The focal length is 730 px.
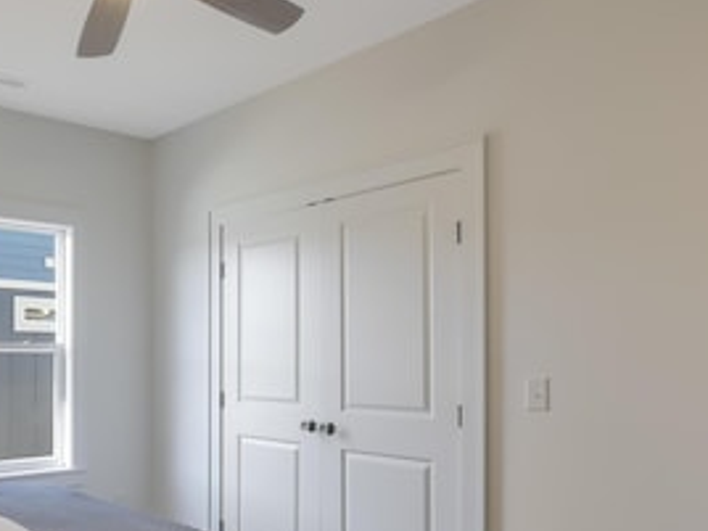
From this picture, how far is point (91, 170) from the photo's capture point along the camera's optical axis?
4.17 meters

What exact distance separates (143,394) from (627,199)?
9.25 feet

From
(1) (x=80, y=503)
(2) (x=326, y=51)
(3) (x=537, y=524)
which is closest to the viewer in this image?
(1) (x=80, y=503)

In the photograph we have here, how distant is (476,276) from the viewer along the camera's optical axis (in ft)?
9.99

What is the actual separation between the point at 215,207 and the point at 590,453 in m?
2.30

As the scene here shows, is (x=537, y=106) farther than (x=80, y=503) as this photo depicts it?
Yes

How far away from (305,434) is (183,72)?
1.85 metres

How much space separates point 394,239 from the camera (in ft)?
10.9

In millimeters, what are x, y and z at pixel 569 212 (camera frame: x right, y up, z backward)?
(702, 160, -2868)

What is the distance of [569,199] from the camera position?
2873mm

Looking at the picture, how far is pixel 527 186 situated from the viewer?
9.77 ft

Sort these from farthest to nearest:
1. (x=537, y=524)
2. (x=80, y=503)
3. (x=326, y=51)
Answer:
1. (x=326, y=51)
2. (x=537, y=524)
3. (x=80, y=503)

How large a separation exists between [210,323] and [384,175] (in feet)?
4.32

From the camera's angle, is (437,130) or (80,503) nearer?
(80,503)

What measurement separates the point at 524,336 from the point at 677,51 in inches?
39.7

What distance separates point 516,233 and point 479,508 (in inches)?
41.2

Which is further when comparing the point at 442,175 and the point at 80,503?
the point at 442,175

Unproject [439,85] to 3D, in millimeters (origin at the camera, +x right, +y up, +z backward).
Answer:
(298, 704, -3262)

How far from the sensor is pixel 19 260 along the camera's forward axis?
393 centimetres

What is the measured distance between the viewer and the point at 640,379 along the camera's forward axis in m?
2.65

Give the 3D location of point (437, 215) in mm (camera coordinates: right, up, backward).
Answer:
(298, 185, -3210)

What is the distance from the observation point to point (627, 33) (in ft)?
9.24

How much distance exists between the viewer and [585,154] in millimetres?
2858
